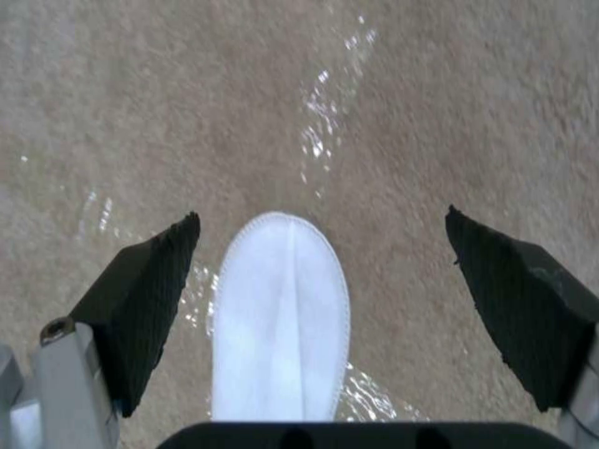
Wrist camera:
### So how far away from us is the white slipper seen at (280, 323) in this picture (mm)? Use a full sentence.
The distance between the lens and the white slipper seen at (280, 323) is 240 mm.

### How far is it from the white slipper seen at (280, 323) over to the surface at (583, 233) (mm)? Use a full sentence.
The estimated distance from the surface at (583, 233) to the white slipper seen at (280, 323) is 213 mm.

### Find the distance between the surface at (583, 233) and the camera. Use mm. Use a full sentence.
The range from the camera to the surface at (583, 233) is 200 mm.

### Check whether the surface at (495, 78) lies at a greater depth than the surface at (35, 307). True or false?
False

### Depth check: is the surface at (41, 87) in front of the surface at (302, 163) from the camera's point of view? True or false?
False

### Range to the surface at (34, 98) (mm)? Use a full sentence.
The surface at (34, 98) has a depth from the camera of 298 mm.

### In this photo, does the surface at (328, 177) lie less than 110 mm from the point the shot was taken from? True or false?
False

